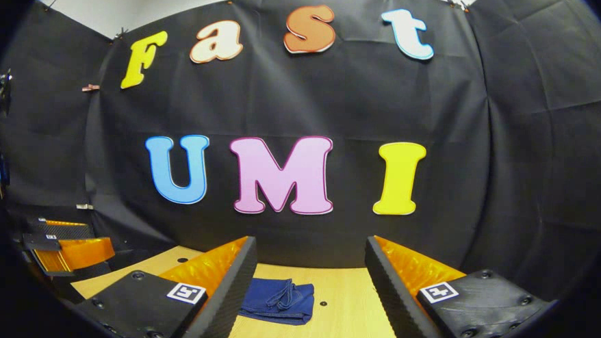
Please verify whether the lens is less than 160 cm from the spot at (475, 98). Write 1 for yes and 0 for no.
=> 1
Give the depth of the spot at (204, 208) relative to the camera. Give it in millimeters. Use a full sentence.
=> From the lens, the spot at (204, 208) is about 829 mm away.
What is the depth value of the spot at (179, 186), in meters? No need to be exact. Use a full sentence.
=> Looking through the camera, the spot at (179, 186) is about 0.82 m away.
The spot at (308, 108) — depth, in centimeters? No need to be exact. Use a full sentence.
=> The distance between the lens and the spot at (308, 108) is 73 cm.
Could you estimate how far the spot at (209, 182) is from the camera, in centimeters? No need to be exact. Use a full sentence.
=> The depth of the spot at (209, 182) is 80 cm.
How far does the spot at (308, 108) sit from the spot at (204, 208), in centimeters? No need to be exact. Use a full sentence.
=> Taking depth into account, the spot at (204, 208) and the spot at (308, 108) are 61 cm apart.
